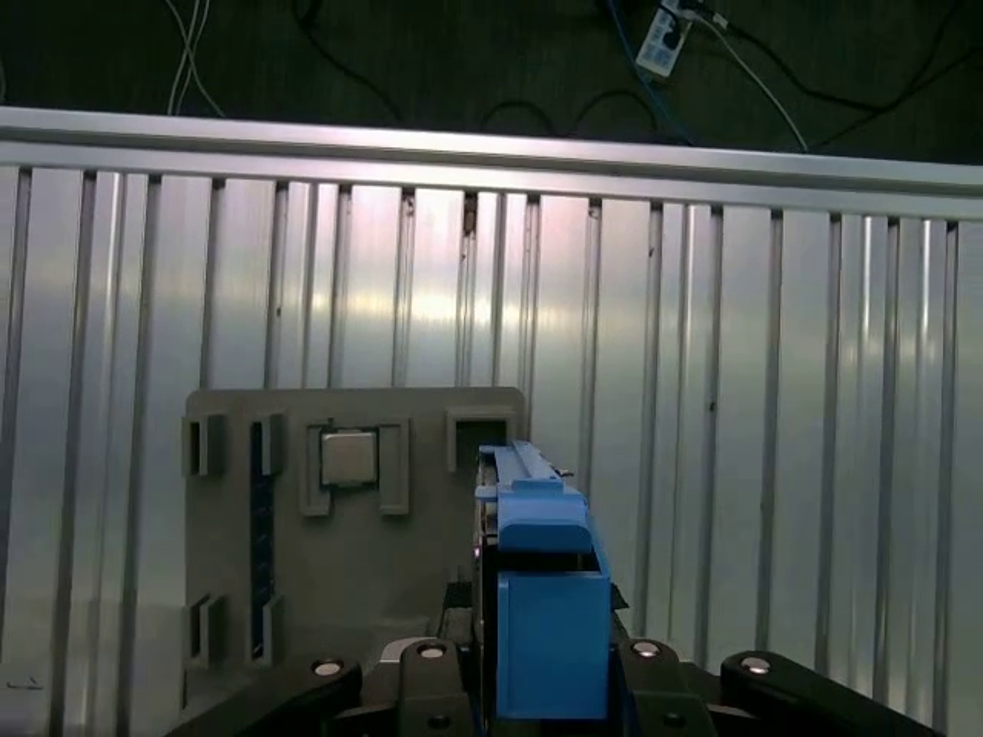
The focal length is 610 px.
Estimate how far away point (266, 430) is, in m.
0.349
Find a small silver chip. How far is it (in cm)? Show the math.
Location: (349, 456)
Edges: (349, 430), (349, 487)
Apparent span = 487 - 430 = 57 px
Physical span: about 3.4 cm
Depth = focal length * physical span / apparent span = 610 * 3.4 / 57 = 36.4 cm
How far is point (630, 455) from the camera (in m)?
0.389
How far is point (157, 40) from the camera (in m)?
1.213
